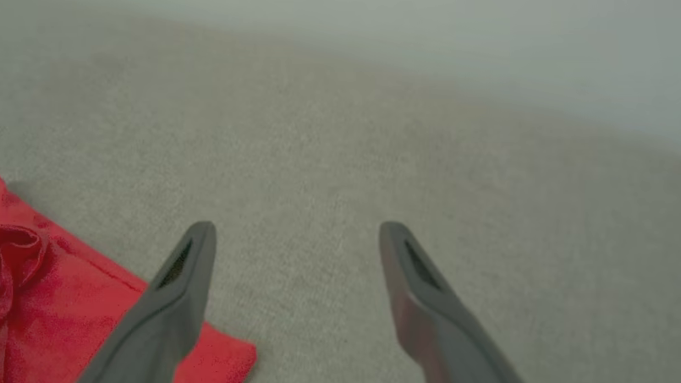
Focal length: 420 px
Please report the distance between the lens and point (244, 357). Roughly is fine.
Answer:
22 centimeters.
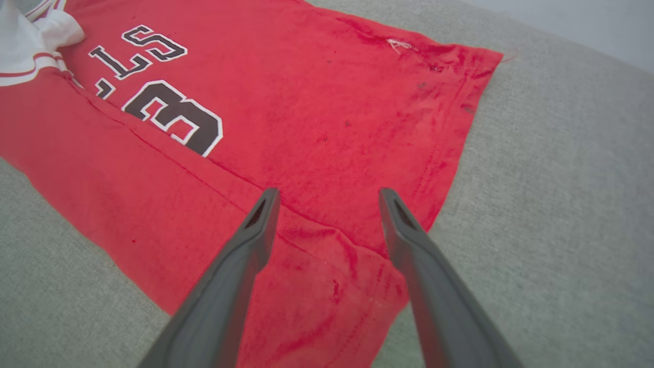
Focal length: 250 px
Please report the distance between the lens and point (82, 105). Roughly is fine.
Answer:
18 centimeters.
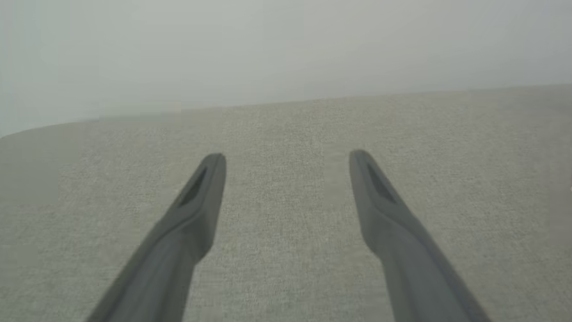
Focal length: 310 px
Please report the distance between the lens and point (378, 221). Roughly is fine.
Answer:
8 centimeters.
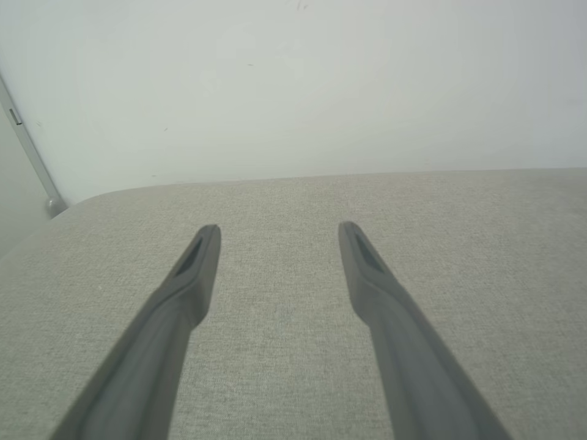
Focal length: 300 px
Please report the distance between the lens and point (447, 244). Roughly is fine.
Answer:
30 centimeters.
